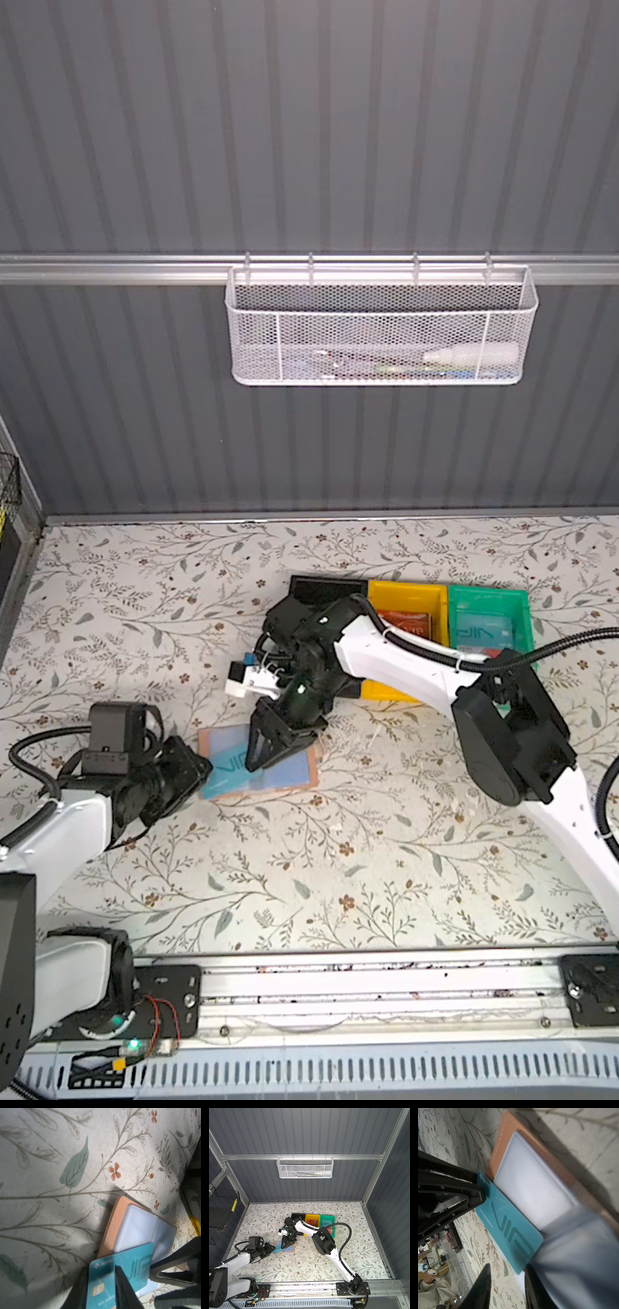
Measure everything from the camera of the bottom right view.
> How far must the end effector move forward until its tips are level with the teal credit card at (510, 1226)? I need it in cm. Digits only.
2.2
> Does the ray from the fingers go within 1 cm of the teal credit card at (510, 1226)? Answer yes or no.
No.
